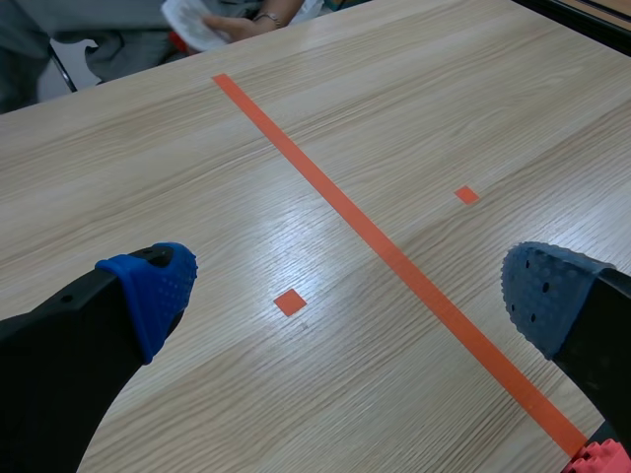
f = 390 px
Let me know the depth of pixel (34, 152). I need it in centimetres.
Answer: 40 cm
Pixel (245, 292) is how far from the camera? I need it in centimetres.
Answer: 32 cm
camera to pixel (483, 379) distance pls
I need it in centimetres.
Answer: 29 cm
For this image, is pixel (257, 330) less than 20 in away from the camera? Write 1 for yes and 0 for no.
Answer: 1
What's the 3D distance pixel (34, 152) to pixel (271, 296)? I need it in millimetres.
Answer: 306 mm
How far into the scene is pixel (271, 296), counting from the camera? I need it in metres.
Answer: 0.32 m
